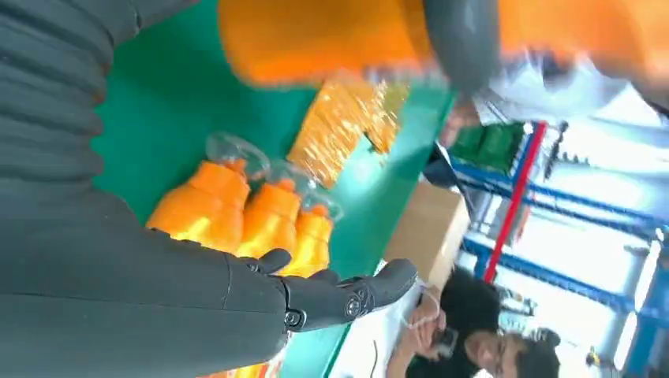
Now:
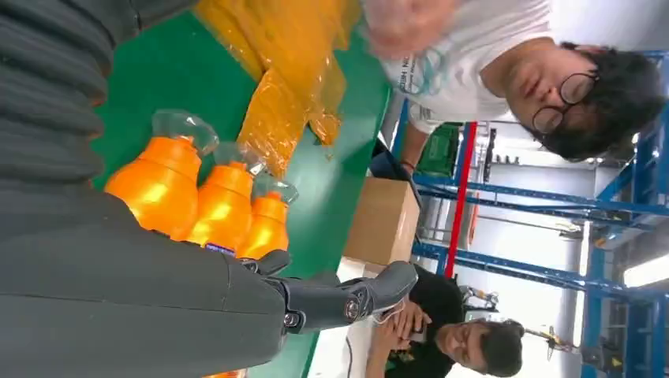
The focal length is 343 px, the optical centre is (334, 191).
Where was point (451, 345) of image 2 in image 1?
[483, 356]
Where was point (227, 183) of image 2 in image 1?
[273, 205]
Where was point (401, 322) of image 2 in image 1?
[432, 327]
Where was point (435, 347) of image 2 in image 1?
[464, 353]
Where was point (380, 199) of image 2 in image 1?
[430, 208]
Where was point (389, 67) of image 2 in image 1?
hidden
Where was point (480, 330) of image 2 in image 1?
[517, 345]
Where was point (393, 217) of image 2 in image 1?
[440, 229]
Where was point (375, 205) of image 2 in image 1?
[423, 213]
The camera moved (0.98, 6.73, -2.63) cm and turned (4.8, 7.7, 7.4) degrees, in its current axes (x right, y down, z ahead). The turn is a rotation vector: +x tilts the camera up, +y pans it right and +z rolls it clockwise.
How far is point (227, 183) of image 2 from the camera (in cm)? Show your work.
In image 1: (273, 205)
Lens distortion: small
Corrected for the turn = (273, 205) rotated by (-4.8, -7.7, -7.4) degrees = (228, 246)
Shift in y = 246 - 183 = 63 px
Pixels from centre = 246 - 191 = 55 px
Depth = (focal length · move down - pixels from centre · move ahead) / shift = (343 · 6.73 - 55 · (-2.63)) / 63 = (2308.39 - (-144.65)) / 63 = 2453.04 / 63 = 38.9 cm
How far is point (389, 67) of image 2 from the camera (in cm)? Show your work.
In image 1: hidden, so can't triangulate
Estimated depth ≈ 88.6 cm
